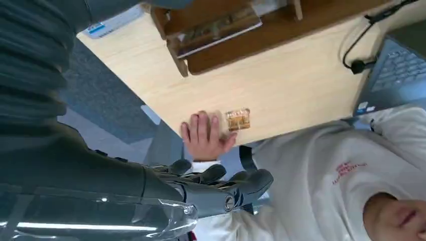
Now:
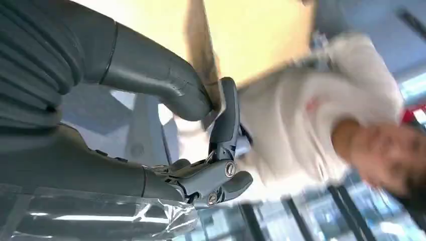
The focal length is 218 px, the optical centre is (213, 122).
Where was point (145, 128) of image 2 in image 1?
[167, 148]
